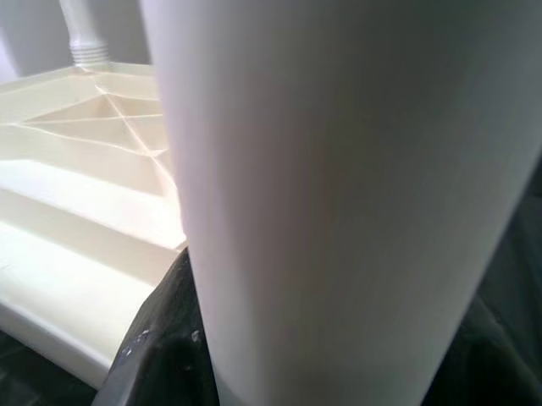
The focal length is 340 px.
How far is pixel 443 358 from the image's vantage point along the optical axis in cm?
6.0

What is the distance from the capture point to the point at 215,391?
2.48 inches

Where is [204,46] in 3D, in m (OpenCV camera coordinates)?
(-0.009, -0.020, 0.045)

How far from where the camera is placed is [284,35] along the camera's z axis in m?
0.040

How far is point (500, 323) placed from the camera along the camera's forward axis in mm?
60

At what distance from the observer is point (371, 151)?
0.044m

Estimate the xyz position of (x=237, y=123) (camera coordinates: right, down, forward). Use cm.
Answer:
(-0.4, -1.0, 4.6)

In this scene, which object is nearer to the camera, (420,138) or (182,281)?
(420,138)

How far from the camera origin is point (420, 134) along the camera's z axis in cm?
4.3

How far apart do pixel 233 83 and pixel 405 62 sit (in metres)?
0.021

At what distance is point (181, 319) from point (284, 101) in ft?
0.138

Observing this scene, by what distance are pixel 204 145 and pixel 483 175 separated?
40mm

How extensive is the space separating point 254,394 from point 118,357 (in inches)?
0.97

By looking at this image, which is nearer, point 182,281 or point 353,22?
point 353,22

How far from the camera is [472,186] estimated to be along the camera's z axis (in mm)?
48

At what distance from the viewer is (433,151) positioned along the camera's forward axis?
1.74 inches

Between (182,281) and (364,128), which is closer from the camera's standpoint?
(364,128)

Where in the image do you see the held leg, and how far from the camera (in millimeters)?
[338,187], 46 millimeters
